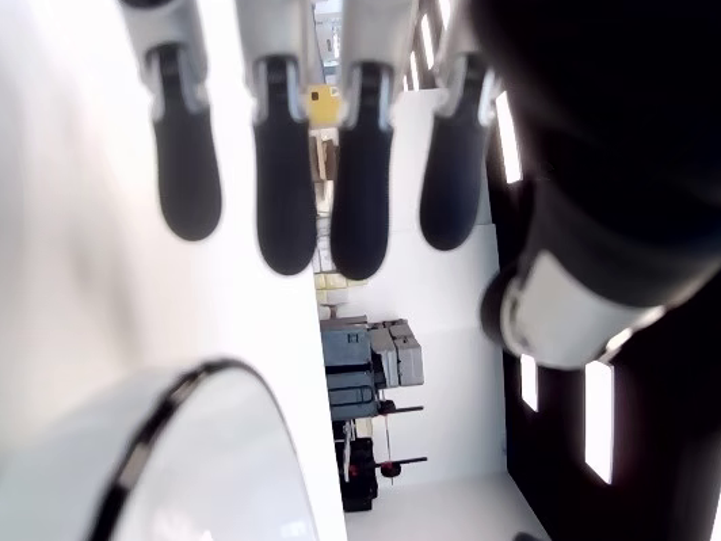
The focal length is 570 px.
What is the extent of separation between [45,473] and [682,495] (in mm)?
2319

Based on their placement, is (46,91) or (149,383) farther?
(149,383)

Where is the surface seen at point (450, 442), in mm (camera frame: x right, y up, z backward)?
(574, -1102, -3480)

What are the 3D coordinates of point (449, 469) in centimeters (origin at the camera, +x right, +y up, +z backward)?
(57.7, -130.1, -350.3)

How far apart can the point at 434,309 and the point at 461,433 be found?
829 millimetres

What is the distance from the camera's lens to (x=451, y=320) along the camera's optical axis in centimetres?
340.5

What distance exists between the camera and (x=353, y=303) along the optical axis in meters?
3.41

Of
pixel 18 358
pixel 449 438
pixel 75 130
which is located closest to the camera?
pixel 18 358

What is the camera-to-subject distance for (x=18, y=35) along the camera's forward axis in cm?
7.6

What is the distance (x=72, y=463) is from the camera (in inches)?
3.31

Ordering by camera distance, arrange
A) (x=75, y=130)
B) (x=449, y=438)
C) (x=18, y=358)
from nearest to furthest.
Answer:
1. (x=18, y=358)
2. (x=75, y=130)
3. (x=449, y=438)

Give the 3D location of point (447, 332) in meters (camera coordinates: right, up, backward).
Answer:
(0.528, -0.378, -3.410)

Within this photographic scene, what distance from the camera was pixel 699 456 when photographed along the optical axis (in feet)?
5.62

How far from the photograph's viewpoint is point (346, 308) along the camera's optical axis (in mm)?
3413

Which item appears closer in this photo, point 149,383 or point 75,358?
point 75,358

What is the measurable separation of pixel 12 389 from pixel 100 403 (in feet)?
0.10

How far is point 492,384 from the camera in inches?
135.85

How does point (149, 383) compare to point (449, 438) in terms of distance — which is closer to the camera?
point (149, 383)

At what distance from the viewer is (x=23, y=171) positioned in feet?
0.26

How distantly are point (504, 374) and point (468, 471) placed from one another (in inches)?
27.28

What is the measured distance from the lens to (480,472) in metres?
3.51

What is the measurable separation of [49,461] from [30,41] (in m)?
0.07
